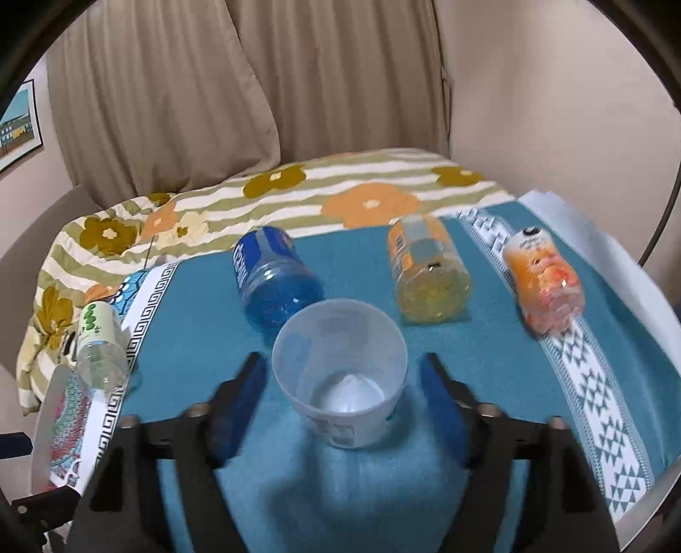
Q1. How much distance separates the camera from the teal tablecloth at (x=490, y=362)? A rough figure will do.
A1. The camera is 0.17 metres from the teal tablecloth at (x=490, y=362).

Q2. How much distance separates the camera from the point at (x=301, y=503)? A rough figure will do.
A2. The camera is 0.12 metres from the point at (x=301, y=503).

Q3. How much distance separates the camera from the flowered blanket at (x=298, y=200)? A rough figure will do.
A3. The camera is 0.75 metres from the flowered blanket at (x=298, y=200).

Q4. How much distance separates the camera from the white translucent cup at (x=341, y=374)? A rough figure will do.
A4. The camera is 0.17 metres from the white translucent cup at (x=341, y=374).

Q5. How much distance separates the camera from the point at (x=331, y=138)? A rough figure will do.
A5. The camera is 1.13 metres from the point at (x=331, y=138).

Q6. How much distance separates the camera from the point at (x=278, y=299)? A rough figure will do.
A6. The camera is 0.18 metres from the point at (x=278, y=299).

